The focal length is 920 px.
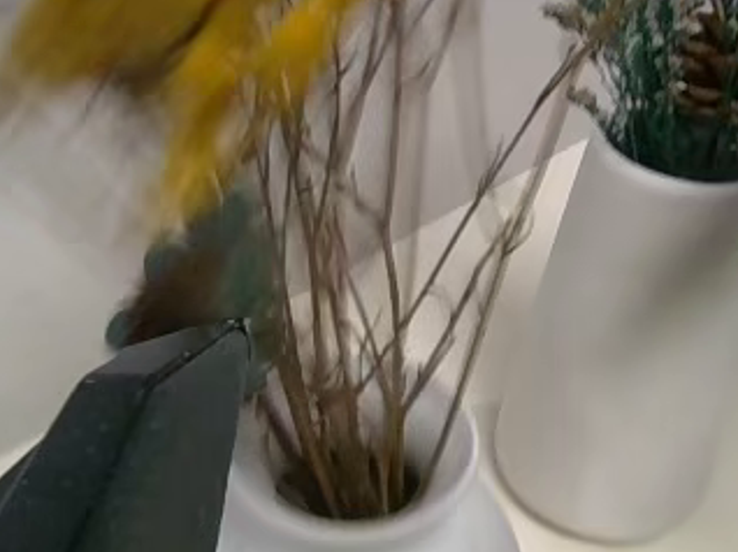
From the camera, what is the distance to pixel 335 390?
16.9cm

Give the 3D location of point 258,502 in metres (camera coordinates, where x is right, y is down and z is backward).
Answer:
(-0.019, 0.039, -0.159)

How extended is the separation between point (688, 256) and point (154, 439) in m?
0.207

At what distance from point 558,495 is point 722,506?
0.245ft

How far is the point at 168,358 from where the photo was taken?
0.284 feet

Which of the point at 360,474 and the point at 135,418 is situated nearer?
the point at 135,418

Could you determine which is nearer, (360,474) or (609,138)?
(360,474)

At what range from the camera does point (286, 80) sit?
11.3cm

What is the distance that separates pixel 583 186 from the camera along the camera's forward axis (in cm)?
26.5

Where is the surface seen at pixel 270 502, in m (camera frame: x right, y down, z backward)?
(-0.017, 0.039, -0.160)

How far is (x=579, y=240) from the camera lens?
0.269 metres

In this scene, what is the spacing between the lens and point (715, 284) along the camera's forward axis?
26.0 centimetres

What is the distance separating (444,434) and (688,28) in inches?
5.08

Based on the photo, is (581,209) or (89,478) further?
(581,209)

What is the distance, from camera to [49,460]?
0.071m

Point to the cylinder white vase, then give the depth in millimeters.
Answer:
[634,342], 267 millimeters

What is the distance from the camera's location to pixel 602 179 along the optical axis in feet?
0.842
